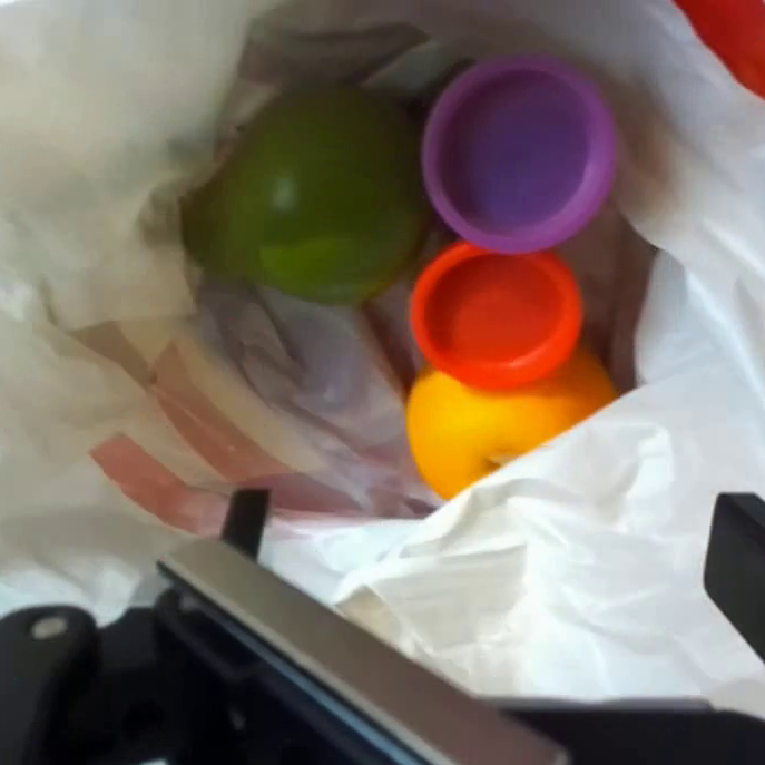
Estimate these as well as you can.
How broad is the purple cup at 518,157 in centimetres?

5.0

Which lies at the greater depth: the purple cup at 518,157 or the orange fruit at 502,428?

orange fruit

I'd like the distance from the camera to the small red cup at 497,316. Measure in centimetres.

25.2

